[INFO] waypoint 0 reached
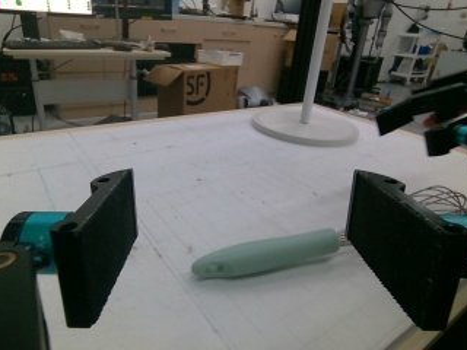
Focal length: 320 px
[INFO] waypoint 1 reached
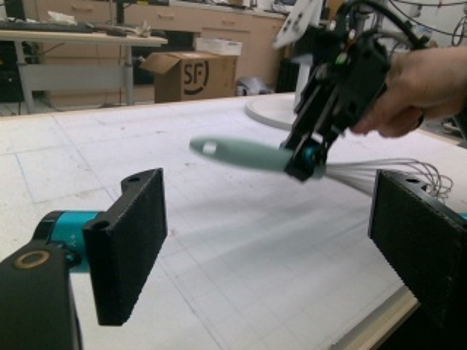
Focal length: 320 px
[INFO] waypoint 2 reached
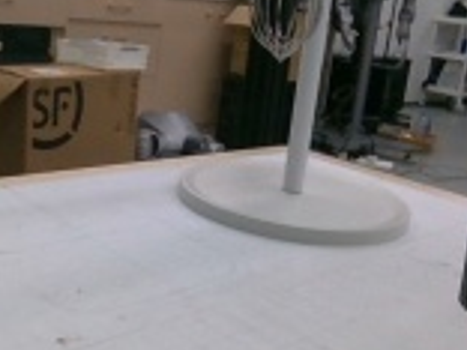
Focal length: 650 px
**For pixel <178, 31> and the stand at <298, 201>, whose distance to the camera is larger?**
Pixel <178, 31>

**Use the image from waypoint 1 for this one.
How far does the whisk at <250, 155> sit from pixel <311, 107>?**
10.2 cm

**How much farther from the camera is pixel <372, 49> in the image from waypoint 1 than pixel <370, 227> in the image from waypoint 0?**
15.5 cm

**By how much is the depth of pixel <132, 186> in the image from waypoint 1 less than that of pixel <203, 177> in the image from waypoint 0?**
31.8 cm

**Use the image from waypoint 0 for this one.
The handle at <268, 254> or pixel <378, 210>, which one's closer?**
Pixel <378, 210>

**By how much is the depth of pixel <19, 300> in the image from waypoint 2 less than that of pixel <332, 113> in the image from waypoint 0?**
46.2 cm

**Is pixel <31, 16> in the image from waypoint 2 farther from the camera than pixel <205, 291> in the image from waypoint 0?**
Yes

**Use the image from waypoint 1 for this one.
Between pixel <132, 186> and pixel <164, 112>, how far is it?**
50.3 cm

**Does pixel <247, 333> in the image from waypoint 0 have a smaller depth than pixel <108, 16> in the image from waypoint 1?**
Yes

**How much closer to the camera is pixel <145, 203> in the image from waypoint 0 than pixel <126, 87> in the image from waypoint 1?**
166.4 cm

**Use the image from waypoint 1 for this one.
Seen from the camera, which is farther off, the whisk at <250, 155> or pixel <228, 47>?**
Pixel <228, 47>

